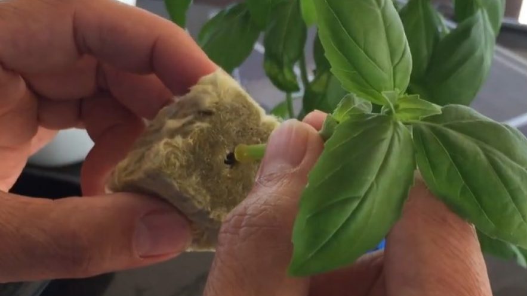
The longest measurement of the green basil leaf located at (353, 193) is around 5 cm.
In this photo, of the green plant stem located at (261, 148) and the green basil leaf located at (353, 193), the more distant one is the green plant stem.
